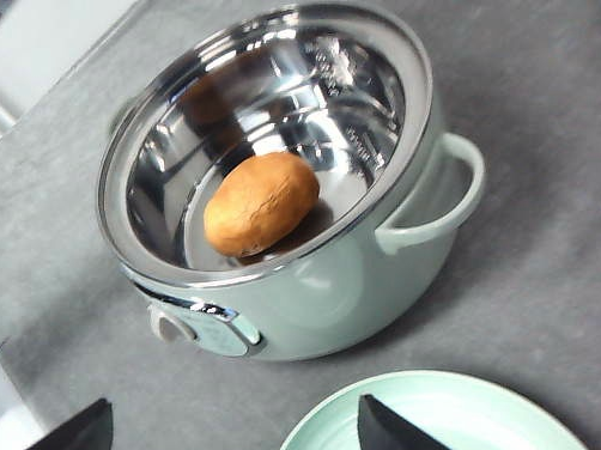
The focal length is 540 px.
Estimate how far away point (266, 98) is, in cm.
45.3
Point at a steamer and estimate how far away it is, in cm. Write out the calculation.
Position in the image: (319, 289)
Endpoints: (126, 275), (439, 106)
Size in the image = √((439 - 126)² + (275 - 106)²) = 356 px
Real size ≈ 21.6 cm
Distance from the camera = focal length · real size / size in the image = 540 · 21.6 / 356 = 32.8 cm
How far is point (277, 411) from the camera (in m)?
0.40
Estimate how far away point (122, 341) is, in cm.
50.3
